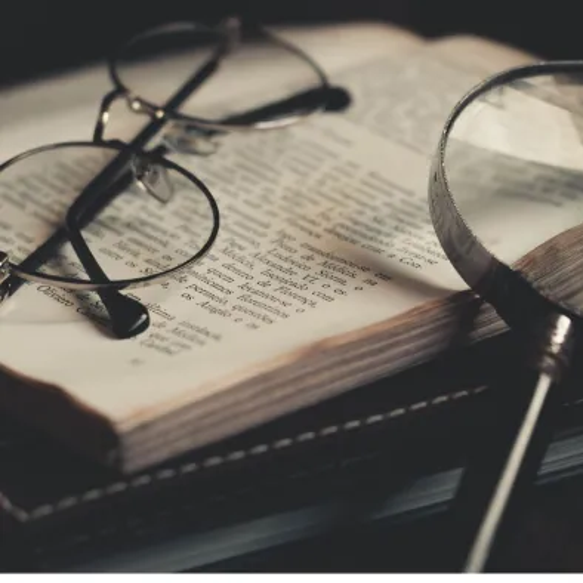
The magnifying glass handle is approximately 13 millimetres in width.
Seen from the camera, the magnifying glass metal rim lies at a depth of 347 millimetres.
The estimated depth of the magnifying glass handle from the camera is 335 millimetres.
